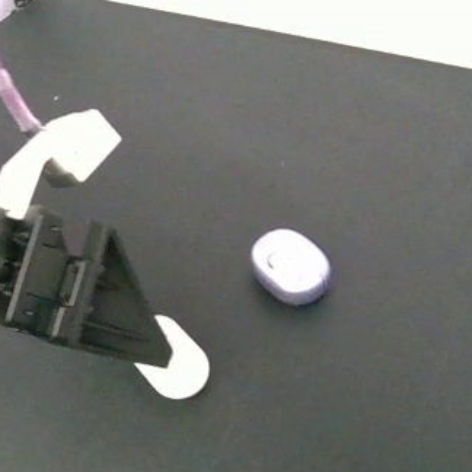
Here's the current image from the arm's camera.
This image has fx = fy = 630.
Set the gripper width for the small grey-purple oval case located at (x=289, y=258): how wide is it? 6.0 centimetres
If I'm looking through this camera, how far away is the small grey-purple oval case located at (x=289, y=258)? 44.7 centimetres
